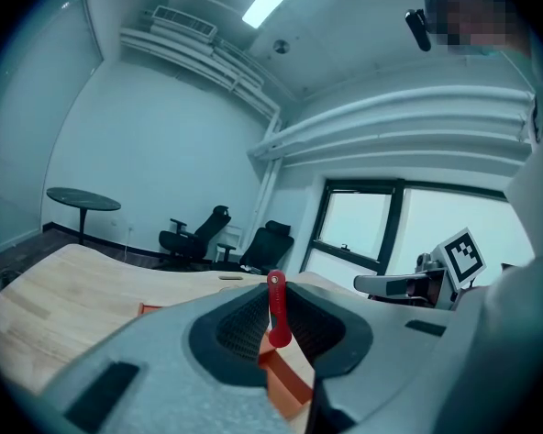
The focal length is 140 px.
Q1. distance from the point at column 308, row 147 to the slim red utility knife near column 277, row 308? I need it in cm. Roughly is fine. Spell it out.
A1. One hundred seventy-three centimetres

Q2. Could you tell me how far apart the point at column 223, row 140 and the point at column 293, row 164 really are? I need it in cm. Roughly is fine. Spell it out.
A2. One hundred thirteen centimetres

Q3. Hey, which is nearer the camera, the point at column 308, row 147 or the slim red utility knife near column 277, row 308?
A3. The slim red utility knife near column 277, row 308

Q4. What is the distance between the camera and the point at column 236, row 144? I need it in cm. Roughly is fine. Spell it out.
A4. Two hundred three centimetres

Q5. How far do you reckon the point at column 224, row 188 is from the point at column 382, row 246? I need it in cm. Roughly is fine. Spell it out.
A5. Two hundred twelve centimetres

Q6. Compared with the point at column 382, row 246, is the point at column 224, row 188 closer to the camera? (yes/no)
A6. No

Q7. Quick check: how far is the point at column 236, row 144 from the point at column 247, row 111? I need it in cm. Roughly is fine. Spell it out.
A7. Sixty-seven centimetres

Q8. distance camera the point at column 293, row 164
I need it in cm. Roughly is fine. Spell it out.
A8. Two hundred four centimetres

